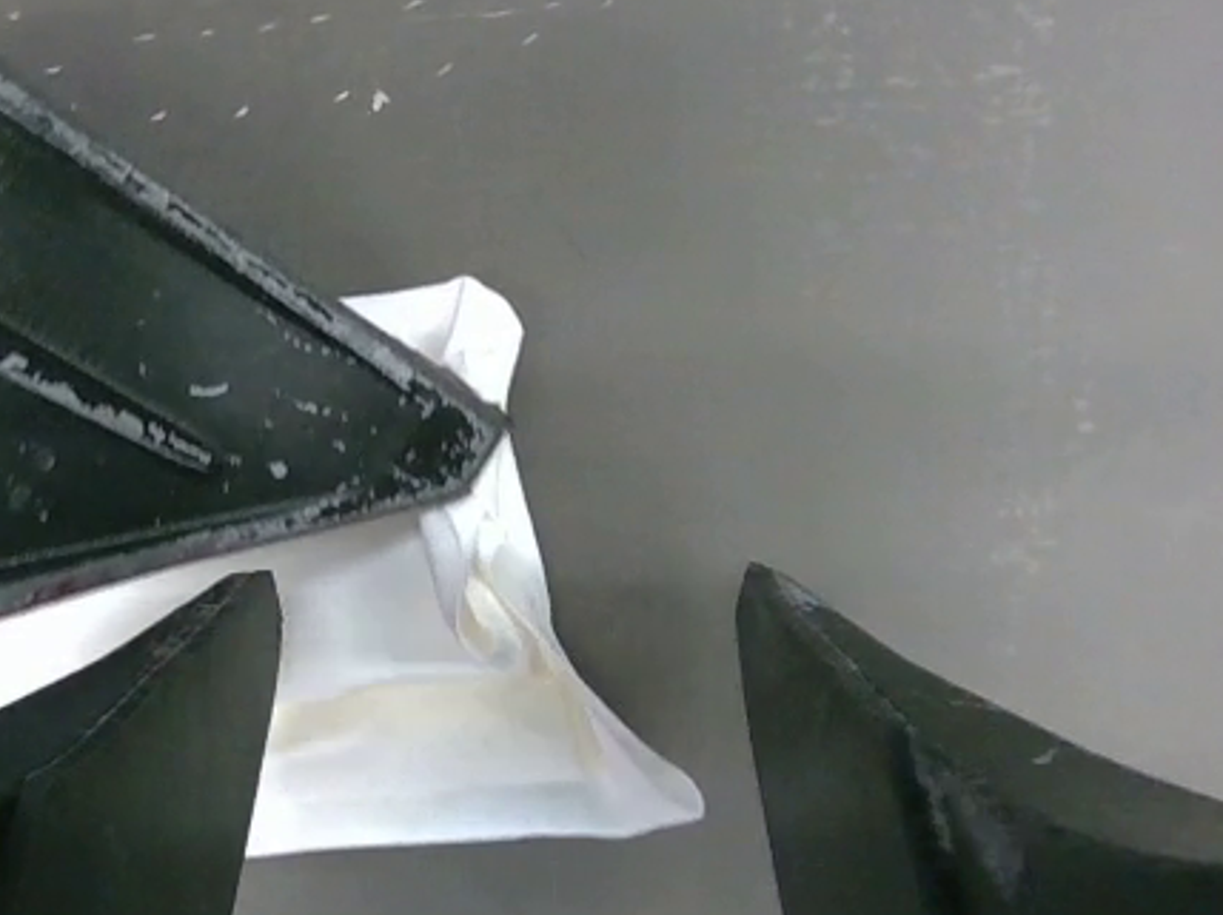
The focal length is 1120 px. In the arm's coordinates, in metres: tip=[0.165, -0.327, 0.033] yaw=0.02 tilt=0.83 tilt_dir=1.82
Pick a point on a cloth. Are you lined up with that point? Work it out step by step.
Cloth: at (434, 714)
Spot straight below the gripper: (530, 581)
Offset right in the picture ≈ -0.015 m
Offset up in the picture ≈ -0.021 m
Picture right, in the arm's axes = (cos(yaw), sin(yaw)) = (cos(0.02), sin(0.02)) = (1.000, 0.020)
Picture up, in the arm's axes = (-sin(yaw), cos(yaw)) = (-0.020, 1.000)
Move = offset right × picture right + offset up × picture up = -0.015 × (1.000, 0.020) + (-0.021) × (-0.020, 1.000) = (-0.015, -0.021) m
New position = tip + move = (0.165, -0.327) + (-0.015, -0.021) = (0.150, -0.348) m
Distance to move = √((-0.015)² + (-0.021)²) = 0.026 m
Lined up (within 0.02 m)? 0.026 ≥ 0.02, so no
